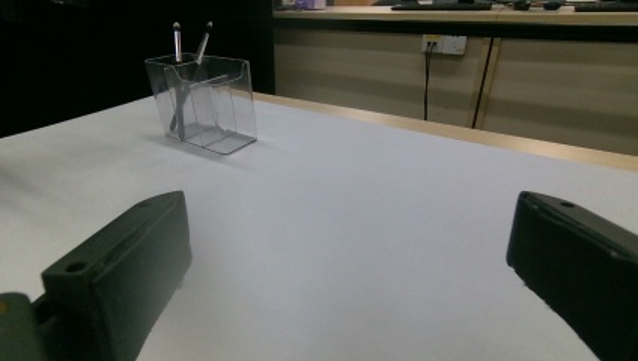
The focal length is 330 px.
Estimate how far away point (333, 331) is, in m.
0.190
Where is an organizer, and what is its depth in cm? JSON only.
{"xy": [218, 106], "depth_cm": 36.6}
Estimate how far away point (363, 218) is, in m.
0.281
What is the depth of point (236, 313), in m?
0.202
